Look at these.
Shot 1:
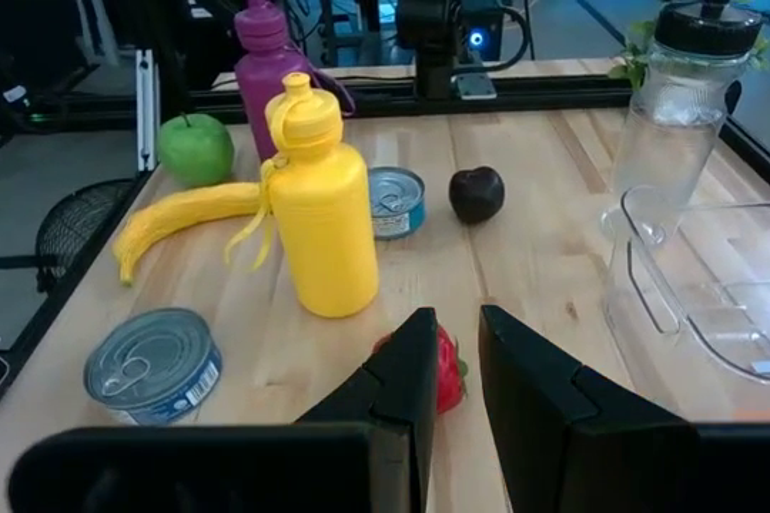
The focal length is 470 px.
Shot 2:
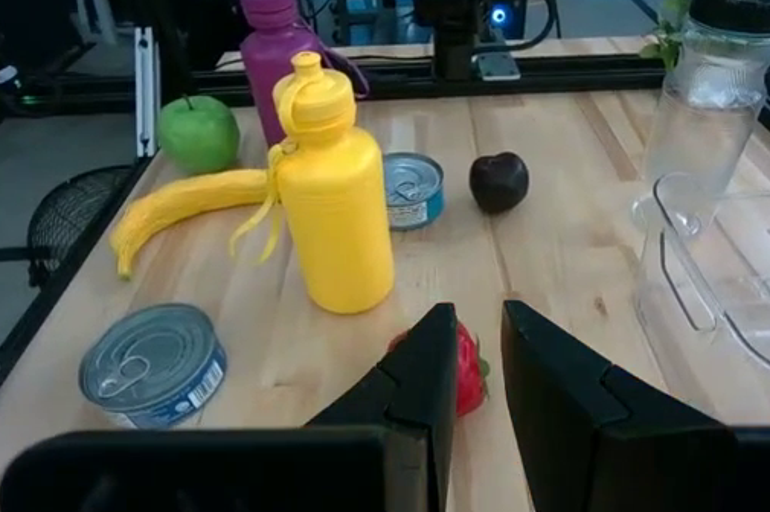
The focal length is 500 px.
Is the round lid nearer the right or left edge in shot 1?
Right.
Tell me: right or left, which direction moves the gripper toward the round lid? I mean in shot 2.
Right.
